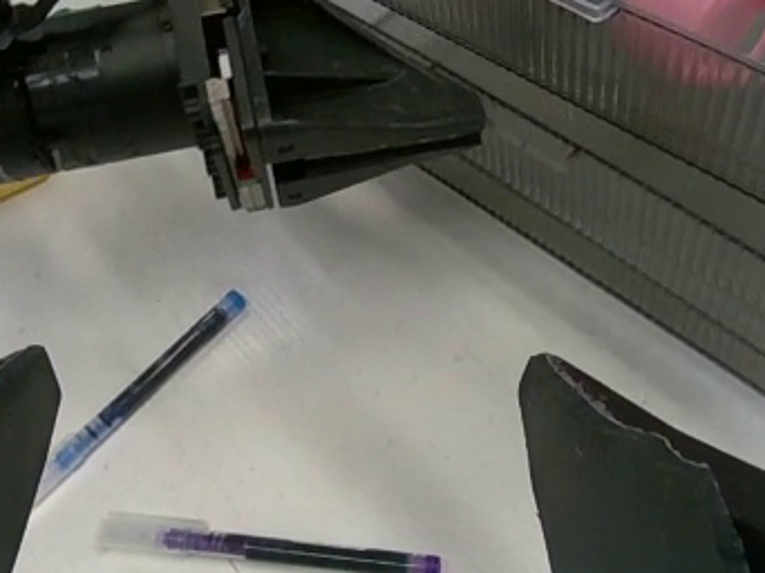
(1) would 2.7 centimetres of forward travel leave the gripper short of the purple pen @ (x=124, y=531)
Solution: Yes.
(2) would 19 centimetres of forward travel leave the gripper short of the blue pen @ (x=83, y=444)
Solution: No.
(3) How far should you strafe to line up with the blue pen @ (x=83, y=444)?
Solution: Maybe 10.2 centimetres to the left.
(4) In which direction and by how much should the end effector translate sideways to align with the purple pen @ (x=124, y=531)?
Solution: 7.8 centimetres to the left, roughly.
